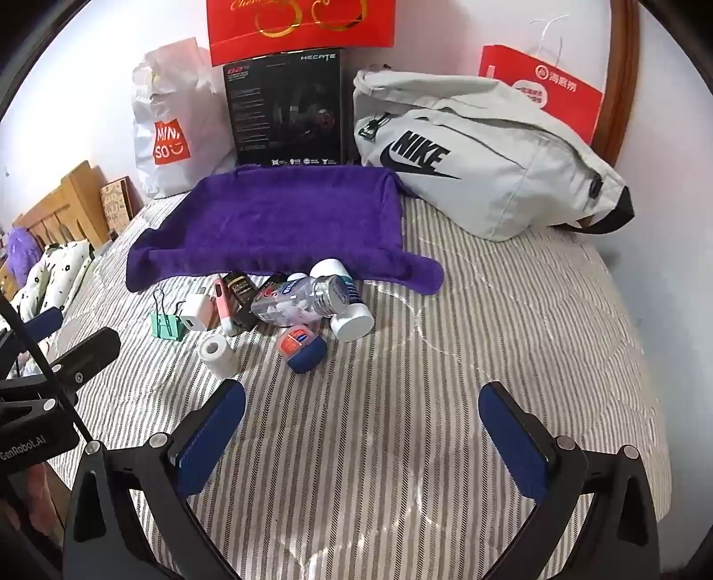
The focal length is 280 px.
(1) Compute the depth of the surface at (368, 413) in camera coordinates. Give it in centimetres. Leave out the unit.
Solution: 20.2
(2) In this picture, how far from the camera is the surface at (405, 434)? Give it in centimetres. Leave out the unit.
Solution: 19.0
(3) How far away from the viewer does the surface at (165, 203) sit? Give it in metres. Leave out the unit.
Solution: 0.423
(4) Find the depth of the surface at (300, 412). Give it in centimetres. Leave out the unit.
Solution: 20.0
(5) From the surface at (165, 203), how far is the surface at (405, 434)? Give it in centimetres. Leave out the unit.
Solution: 57.6
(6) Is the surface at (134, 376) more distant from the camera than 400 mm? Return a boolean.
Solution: False
